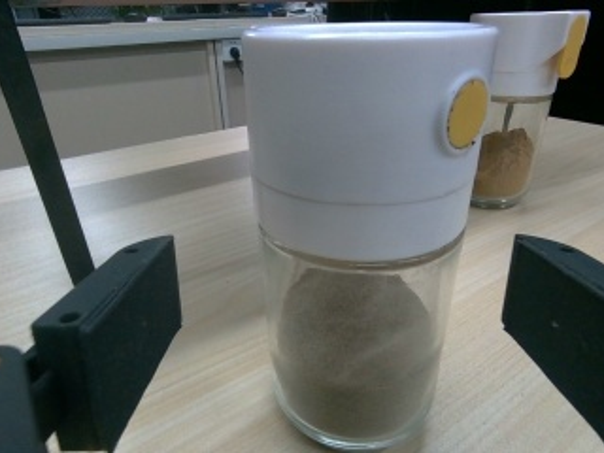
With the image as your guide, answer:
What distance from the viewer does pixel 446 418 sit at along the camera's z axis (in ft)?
0.520

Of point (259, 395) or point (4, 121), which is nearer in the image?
point (259, 395)

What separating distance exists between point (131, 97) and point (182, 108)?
172 mm

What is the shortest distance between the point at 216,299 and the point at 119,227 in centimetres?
13.9

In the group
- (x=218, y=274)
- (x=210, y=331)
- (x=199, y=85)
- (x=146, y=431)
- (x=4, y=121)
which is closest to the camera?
(x=146, y=431)

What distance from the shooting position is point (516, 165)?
29.9 centimetres

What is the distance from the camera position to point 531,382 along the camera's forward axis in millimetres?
172

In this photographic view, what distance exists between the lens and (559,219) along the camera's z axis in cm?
30.6

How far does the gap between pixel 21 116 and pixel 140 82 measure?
124.8 centimetres

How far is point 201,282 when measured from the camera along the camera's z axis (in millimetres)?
256

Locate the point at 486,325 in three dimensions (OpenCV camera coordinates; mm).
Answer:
(94, 50, 206)

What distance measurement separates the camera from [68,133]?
1.262 meters

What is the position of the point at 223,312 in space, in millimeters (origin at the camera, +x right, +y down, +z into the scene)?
(-43, 48, 229)

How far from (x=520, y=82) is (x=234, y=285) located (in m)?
0.224

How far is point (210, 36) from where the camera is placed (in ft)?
4.506

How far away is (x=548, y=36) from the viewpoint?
24.2 centimetres

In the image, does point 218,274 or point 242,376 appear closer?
point 242,376

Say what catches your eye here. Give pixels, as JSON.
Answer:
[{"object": "tall white cap", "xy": [359, 234]}]
